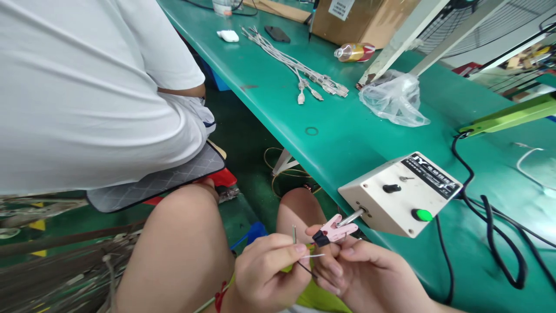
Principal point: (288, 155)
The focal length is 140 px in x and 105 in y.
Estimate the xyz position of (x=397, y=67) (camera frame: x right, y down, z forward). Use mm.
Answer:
(587, -631, 729)

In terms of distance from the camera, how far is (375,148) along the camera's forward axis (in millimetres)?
302

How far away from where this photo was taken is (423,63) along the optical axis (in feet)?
1.75

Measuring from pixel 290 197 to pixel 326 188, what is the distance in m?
0.23

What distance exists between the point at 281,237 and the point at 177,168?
47.0 centimetres

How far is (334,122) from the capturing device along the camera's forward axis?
0.33 meters

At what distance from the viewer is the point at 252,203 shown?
3.005 feet

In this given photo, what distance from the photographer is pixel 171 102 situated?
1.170 feet

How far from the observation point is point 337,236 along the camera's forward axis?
162 mm

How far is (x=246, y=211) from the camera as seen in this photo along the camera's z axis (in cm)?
87.6

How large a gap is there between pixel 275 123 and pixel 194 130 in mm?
260

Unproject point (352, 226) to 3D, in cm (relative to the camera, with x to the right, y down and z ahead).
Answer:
(7.8, 11.6, 16.6)

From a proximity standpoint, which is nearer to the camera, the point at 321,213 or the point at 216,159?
the point at 321,213

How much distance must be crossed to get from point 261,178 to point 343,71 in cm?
93.0

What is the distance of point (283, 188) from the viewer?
39.23 inches

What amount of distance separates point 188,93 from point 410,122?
1.906 ft

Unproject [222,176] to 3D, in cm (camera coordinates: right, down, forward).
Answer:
(-39.5, 17.0, 81.7)

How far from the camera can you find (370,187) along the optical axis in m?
0.18

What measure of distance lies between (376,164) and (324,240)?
0.21 metres
